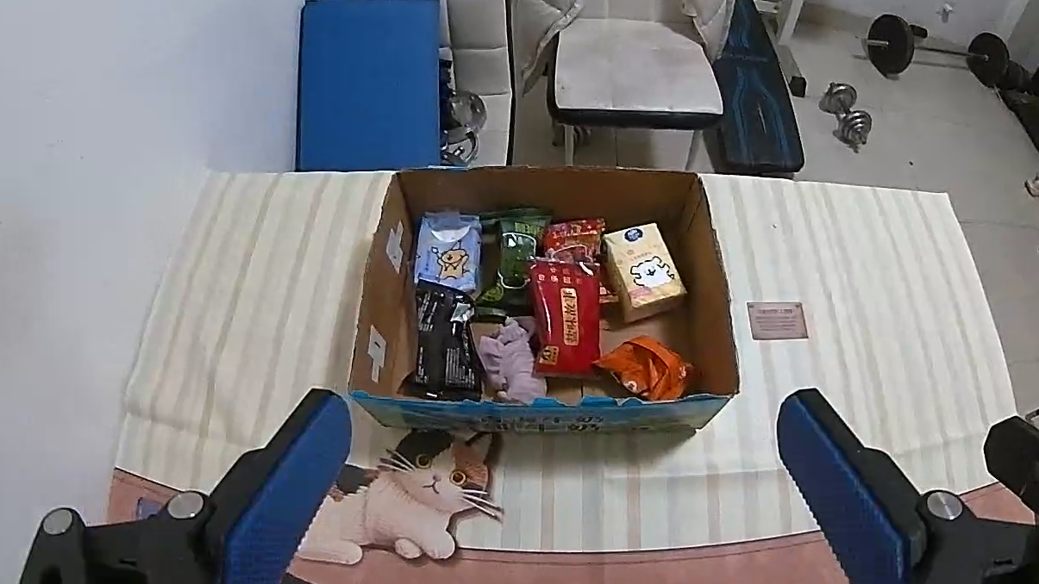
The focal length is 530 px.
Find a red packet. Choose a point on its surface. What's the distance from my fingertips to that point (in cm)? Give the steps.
Where the fingertips would meet: at (561, 375), depth ≈ 13.1 cm
Red packet: at (564, 288), depth ≈ 49.8 cm
Ahead = object depth − fingertip depth = 49.8 − 13.1 = 36.7 cm
Right of the fingertips ≈ 0.2 cm
Down from the fingertips ≈ 1.3 cm
Total distance = √(ahead² + right² + down²) = √(36.7² + 0.2² + 1.3²) = 36.7 cm
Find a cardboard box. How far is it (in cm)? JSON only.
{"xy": [665, 199], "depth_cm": 55.7}
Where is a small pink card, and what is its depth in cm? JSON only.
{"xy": [770, 319], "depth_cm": 55.5}
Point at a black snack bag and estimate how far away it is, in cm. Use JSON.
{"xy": [449, 366], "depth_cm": 47.9}
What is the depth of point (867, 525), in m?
0.07
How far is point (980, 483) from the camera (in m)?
0.43
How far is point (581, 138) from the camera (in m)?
1.55
